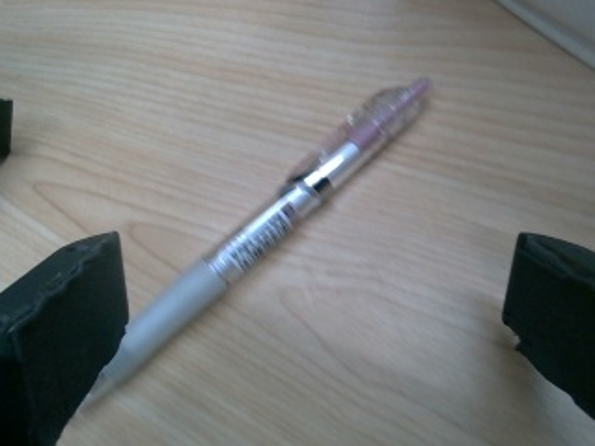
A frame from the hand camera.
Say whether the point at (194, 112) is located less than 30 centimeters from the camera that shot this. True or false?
true
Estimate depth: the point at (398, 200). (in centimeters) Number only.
12.5
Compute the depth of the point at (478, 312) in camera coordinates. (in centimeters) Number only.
10.5
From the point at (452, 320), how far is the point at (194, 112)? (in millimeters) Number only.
118
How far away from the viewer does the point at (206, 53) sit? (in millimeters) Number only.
176
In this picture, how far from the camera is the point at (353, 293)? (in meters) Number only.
0.113
